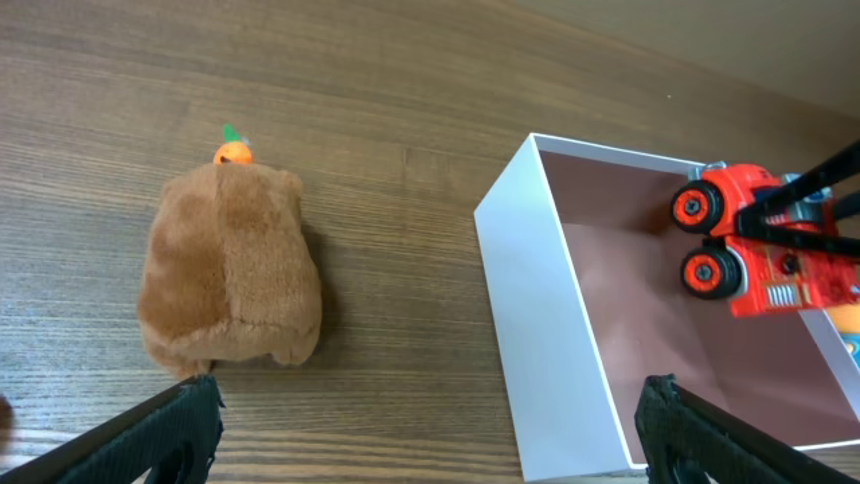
forward gap from the gripper tips along the gripper's axis to the box at (551, 335) (centimetres): 11.9
axial distance tip to the plush at (230, 269) (centimetres): 8.4
the box at (551, 335) horizontal offset from tool tip (centimetres; positive means right): +6.6
the plush at (230, 269) L/R of the gripper: left
